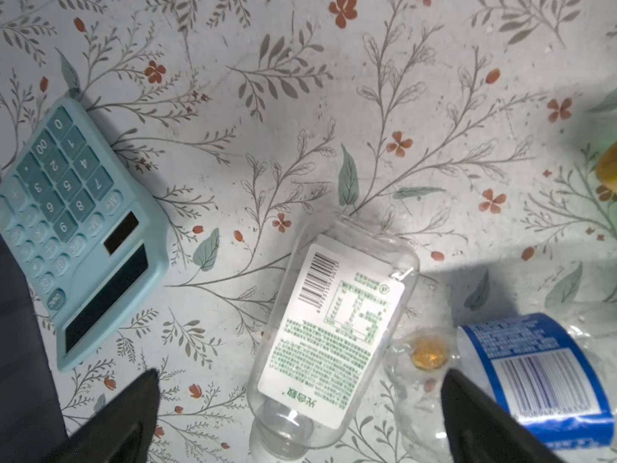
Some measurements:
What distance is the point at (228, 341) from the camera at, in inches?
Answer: 8.5 inches
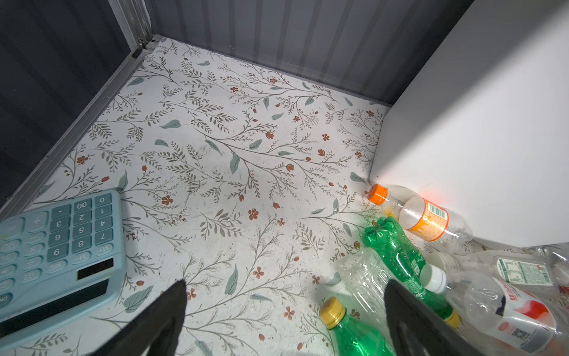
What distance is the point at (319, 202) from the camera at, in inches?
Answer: 13.6 inches
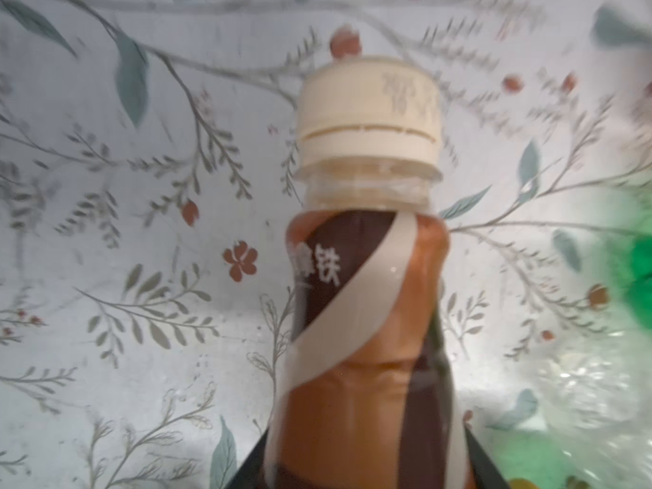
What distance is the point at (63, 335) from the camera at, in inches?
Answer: 6.5 inches
